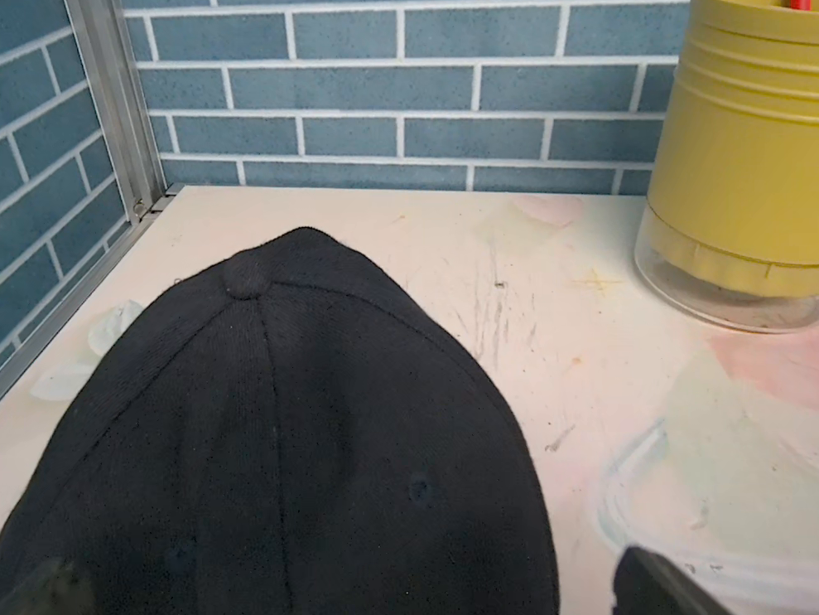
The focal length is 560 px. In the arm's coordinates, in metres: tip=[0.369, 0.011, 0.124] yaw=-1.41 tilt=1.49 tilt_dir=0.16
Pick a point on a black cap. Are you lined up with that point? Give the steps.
Black cap: at (249, 384)
Going straight down, the gripper lands: below the picture
Error right in the picture ≈ -0.025 m
Error up in the picture ≈ 0.050 m
Picture right, in the arm's axes = (cos(yaw), sin(yaw)) = (cos(-1.41), sin(-1.41)) = (0.160, -0.987)
Picture up, in the arm's axes = (-sin(yaw), cos(yaw)) = (0.987, 0.160)
Move = error right · picture right + error up · picture up = -0.025 · (0.160, -0.987) + 0.050 · (0.987, 0.160) = (0.045, 0.033) m
Target = tip + move = (0.369, 0.011) + (0.045, 0.033) = (0.414, 0.044) m
Length of the move = √(0.045² + 0.033²) = 0.056 m
Lined up (within 0.02 m)? 0.056 ≥ 0.02, so no
